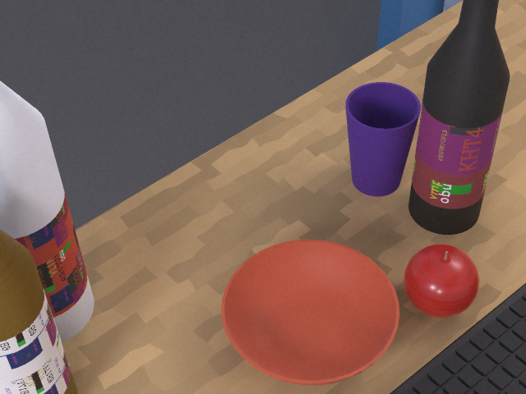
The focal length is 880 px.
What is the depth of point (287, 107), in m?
1.071
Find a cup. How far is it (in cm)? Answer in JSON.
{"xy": [378, 145], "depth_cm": 89.6}
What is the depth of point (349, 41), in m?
2.583
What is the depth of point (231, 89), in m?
2.443
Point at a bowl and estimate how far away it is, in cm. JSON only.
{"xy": [310, 312], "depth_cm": 85.3}
